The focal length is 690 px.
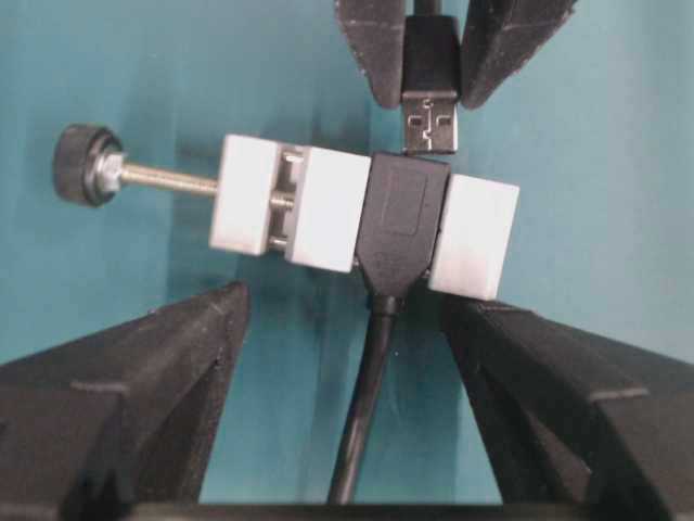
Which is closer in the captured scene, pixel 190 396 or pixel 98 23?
pixel 190 396

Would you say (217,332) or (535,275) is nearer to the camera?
(217,332)

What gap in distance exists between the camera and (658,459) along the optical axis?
86mm

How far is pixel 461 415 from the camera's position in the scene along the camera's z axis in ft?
0.541

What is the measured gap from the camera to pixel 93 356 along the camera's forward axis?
10.3cm

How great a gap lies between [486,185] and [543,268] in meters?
0.034

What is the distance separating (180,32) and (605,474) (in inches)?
5.84

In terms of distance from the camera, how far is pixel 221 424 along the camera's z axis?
16.7 centimetres

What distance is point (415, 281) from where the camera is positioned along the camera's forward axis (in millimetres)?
147

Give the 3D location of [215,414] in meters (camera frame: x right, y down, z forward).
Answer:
(-0.024, 0.032, 0.139)

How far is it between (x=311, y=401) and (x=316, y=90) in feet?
0.257

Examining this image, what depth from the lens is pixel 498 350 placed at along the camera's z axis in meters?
0.126

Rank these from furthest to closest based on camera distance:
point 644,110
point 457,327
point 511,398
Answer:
point 644,110 > point 457,327 > point 511,398

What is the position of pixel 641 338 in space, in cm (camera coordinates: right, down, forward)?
(7.4, 2.0, 16.6)

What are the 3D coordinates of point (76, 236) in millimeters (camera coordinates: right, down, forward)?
(-66, -5, 174)

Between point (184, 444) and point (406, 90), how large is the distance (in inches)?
3.36

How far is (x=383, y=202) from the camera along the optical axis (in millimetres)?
147

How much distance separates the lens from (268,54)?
179 mm

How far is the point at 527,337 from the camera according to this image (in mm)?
122

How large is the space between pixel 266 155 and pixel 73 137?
4.3 centimetres

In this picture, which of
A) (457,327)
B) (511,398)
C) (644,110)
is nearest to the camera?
(511,398)

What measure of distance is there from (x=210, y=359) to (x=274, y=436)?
44mm

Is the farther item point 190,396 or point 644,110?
point 644,110
